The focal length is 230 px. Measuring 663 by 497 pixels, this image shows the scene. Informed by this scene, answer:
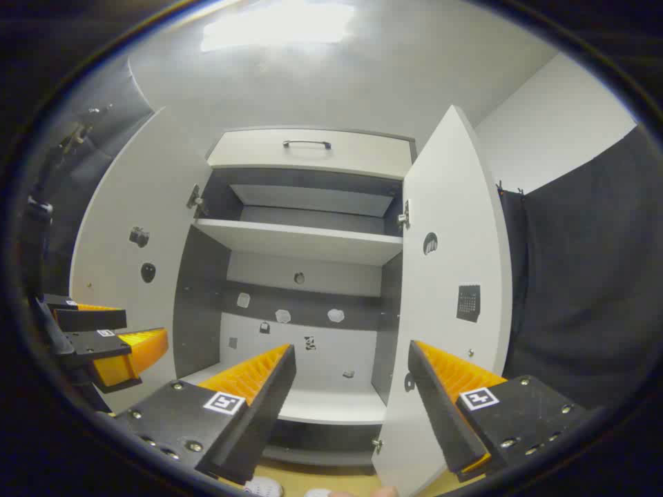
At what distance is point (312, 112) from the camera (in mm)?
1600

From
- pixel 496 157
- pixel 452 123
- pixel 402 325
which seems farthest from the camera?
pixel 496 157

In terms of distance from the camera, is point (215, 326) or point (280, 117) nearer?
point (215, 326)

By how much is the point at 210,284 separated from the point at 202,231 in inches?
6.99

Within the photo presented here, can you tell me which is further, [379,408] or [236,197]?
[236,197]

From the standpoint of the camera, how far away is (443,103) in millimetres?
1450

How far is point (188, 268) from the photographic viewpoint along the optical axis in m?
0.461

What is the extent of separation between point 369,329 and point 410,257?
368 mm

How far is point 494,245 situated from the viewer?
0.173 meters

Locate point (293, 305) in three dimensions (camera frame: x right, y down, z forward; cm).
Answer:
(-12.2, 20.4, 67.9)

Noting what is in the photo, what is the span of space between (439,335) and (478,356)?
0.088 meters

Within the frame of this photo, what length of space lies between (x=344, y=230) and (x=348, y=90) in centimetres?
152.5

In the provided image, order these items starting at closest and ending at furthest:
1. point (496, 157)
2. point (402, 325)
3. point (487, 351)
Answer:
point (487, 351) → point (402, 325) → point (496, 157)

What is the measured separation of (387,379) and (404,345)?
0.190m

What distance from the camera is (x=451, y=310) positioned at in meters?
0.233

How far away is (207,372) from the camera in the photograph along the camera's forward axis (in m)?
0.474

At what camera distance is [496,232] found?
172 mm

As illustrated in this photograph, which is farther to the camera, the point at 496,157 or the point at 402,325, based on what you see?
the point at 496,157

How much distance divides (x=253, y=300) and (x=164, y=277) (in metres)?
0.353

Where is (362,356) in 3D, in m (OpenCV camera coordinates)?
(0.093, 0.386, 0.620)

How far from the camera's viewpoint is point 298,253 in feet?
2.188

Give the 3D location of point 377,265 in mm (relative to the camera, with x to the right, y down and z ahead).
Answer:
(154, 64, 730)

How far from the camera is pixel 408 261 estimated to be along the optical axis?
41.4 centimetres
